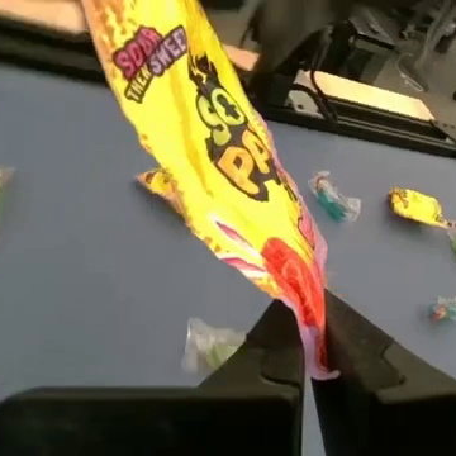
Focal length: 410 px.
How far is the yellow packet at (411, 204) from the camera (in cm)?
52.2
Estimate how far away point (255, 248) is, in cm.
7.0
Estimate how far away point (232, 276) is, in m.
0.361
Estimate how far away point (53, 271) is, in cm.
30.2
